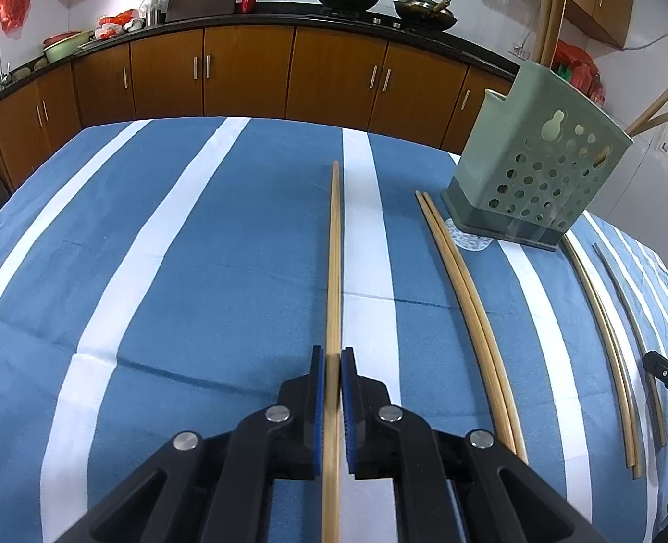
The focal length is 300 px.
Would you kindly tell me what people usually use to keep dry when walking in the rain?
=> An umbrella
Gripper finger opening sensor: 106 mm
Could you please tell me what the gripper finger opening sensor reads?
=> 106 mm
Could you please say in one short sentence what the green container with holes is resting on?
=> The green container is on the tablecloth.
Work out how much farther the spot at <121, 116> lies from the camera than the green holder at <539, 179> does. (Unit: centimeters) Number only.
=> 83.3
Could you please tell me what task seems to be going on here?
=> Picking up chopsticks
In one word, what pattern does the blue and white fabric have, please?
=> Striped
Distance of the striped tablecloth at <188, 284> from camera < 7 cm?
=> nope
